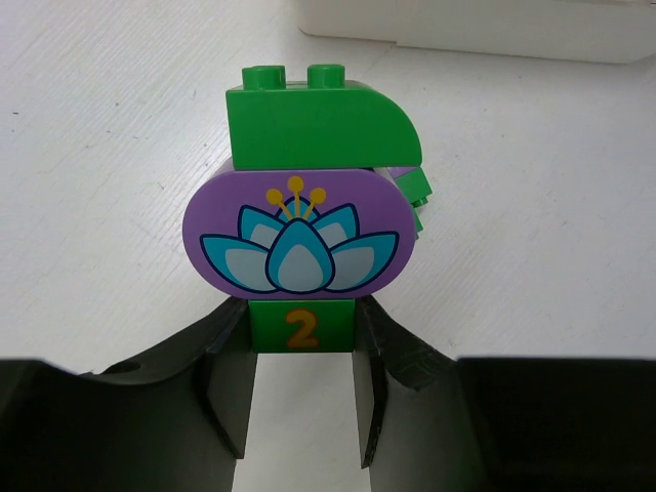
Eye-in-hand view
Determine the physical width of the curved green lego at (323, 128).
The curved green lego at (323, 128): about 25 millimetres.

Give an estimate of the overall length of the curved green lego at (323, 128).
Roughly 44 millimetres.

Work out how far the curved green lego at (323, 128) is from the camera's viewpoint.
It's about 100 millimetres away.

